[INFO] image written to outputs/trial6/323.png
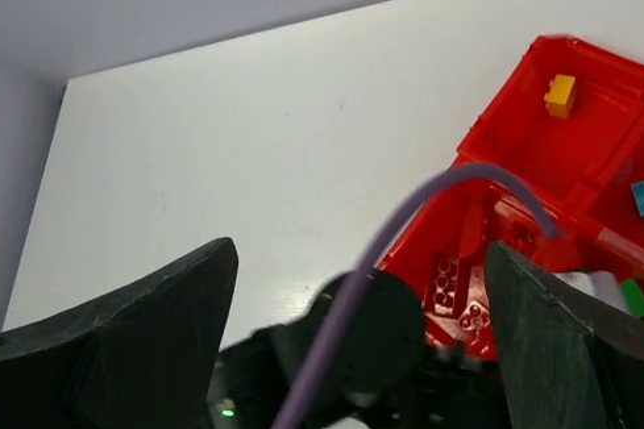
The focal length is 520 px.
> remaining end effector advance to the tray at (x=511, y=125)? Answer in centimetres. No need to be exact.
30
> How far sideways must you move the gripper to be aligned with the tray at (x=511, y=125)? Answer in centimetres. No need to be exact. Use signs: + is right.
+14
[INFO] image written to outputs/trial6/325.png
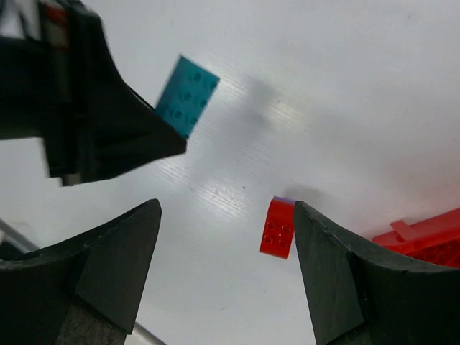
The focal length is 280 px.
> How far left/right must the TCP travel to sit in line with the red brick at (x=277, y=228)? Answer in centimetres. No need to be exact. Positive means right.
+5
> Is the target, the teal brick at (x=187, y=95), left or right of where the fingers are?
left
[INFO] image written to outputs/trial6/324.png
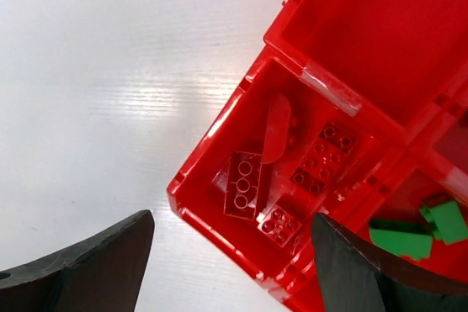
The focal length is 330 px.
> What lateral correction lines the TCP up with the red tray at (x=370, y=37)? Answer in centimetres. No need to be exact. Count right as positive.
+11
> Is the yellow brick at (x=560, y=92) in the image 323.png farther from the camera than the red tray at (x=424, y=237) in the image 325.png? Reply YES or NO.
YES
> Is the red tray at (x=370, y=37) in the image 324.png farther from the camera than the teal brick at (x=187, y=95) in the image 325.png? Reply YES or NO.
YES
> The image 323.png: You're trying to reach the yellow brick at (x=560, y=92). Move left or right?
right
